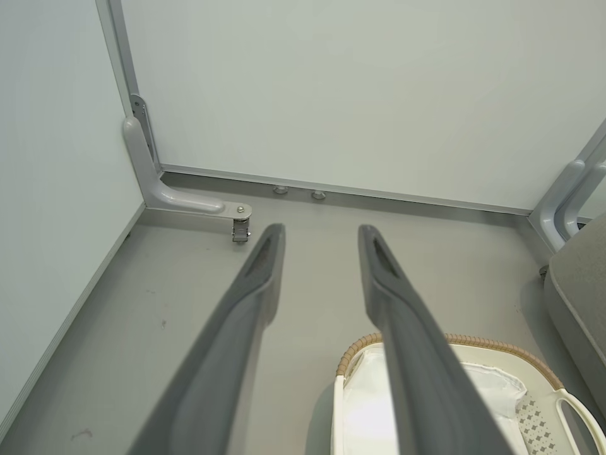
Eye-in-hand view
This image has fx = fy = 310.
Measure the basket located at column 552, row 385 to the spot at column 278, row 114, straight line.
611 mm or so.
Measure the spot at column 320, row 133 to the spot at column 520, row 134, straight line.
422 mm or so.
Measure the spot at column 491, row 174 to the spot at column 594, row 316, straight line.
354 mm or so.
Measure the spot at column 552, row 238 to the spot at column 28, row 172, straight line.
981 mm or so.
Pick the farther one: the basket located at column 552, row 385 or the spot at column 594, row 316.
Looks like the spot at column 594, row 316.
